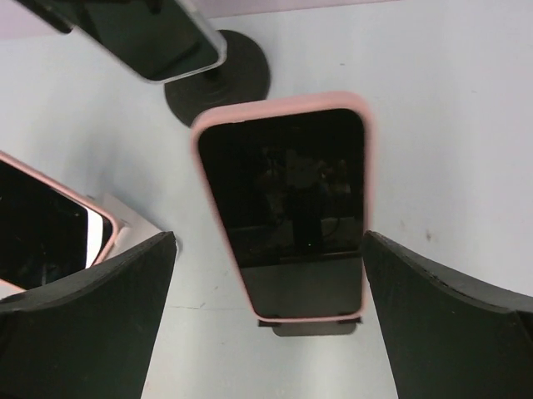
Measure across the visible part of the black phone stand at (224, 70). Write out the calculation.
True span ≈ 10.9 cm
Edge pixels: (165, 92), (265, 56)
Span in the image = √((265 − 165)² + (92 − 56)²) = 106 px
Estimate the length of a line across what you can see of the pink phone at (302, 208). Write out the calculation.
True span ≈ 7.4 cm
Edge pixels: (215, 216), (371, 203)
Span in the image = √((371 − 215)² + (216 − 203)²) = 157 px
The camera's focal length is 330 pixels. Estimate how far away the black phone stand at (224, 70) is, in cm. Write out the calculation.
Distance from the camera = focal length × true span ÷ span in the image = 330 × 10.9 ÷ 106 = 33.9 cm
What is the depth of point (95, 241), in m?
0.230
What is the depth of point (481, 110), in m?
0.287
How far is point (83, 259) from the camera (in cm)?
22.9
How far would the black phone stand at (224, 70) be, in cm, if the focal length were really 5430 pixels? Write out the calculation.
Distance from the camera = focal length × true span ÷ span in the image = 5430 × 10.9 ÷ 106 = 558.4 cm
